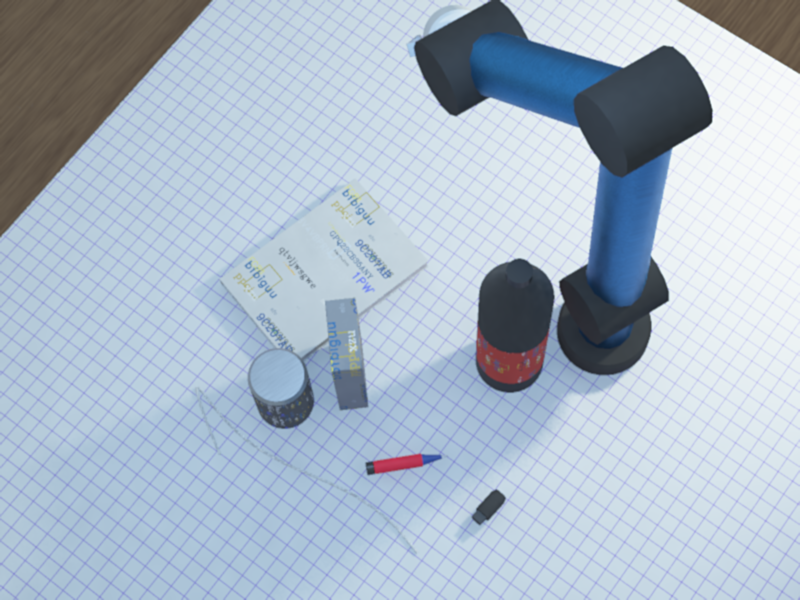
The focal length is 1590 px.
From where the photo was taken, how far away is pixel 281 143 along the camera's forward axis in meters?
2.17

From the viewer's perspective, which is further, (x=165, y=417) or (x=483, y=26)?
(x=165, y=417)

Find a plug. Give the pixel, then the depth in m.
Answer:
[489,506], 1.963 m

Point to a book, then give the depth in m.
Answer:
[323,269], 2.083 m

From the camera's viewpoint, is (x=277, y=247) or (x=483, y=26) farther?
(x=277, y=247)

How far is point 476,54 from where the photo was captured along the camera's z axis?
167.3 centimetres

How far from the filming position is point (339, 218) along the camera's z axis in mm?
2108

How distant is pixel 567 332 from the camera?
2.03 m

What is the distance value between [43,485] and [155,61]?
1345mm

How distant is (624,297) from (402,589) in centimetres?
45.2

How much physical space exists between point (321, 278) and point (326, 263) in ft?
0.07

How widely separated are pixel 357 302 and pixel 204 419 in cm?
24.8

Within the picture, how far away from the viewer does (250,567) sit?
1965 millimetres

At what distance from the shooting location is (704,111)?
1505 mm

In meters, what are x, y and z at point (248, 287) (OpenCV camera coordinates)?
(-0.198, -0.016, 2.077)

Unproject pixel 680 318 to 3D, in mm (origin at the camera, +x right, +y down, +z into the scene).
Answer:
(365, 24, 2065)

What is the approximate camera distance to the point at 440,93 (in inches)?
68.15

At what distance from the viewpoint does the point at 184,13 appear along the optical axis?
318.9 centimetres
